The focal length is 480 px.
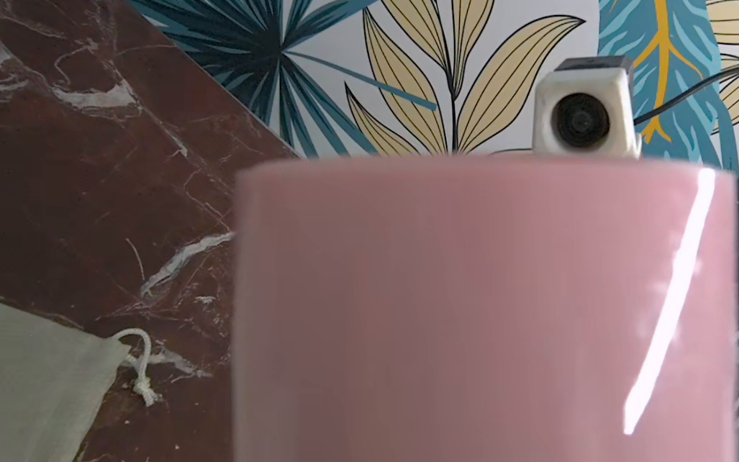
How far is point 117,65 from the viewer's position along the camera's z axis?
20.05 inches

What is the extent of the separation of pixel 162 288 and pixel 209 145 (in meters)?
0.17

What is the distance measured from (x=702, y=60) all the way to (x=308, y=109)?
0.49 metres

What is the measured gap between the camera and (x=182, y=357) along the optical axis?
1.298 feet

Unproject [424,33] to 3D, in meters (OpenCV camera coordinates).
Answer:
(0.067, -0.218, 0.556)

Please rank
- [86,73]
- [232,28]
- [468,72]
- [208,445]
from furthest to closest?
[232,28], [468,72], [86,73], [208,445]

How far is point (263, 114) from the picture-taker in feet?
2.21

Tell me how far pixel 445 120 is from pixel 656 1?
27.7cm

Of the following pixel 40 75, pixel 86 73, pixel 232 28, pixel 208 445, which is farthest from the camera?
pixel 232 28

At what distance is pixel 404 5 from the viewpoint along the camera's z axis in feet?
1.79

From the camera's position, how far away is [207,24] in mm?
630

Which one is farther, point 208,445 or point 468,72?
point 468,72

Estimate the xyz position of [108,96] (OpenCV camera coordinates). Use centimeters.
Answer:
(-21.9, -11.3, 48.2)

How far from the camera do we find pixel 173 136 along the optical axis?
50.4 cm

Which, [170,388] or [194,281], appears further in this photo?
[194,281]

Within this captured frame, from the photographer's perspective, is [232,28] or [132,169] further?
[232,28]

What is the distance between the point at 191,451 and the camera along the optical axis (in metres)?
0.36

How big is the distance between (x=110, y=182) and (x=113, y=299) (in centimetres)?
9.7

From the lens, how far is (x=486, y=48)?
1.782 ft

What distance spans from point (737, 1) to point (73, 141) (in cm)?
64.1

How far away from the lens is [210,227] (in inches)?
18.57

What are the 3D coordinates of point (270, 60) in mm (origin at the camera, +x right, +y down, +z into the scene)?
(-115, -199, 631)

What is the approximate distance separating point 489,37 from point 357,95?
0.18 metres
